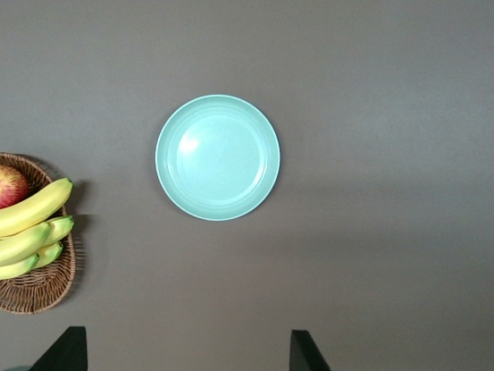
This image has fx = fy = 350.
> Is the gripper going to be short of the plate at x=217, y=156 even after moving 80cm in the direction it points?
no
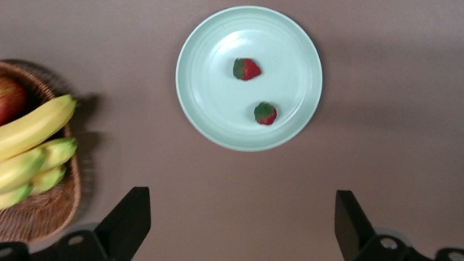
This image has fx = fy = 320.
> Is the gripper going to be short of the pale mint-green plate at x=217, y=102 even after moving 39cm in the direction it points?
no
